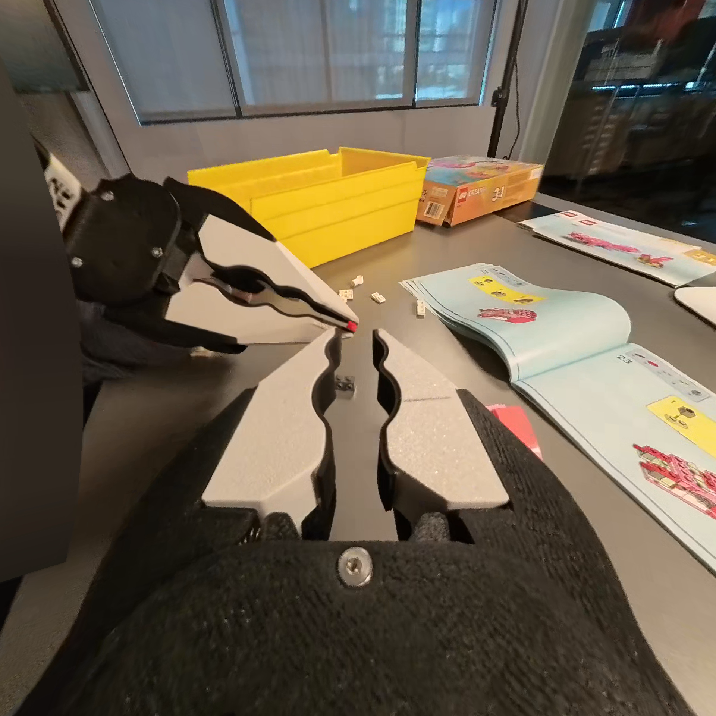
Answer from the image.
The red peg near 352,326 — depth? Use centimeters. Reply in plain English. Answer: It's about 17 centimeters away.
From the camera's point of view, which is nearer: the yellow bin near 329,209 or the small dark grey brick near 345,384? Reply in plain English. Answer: It's the small dark grey brick.
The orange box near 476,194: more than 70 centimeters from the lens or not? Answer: no
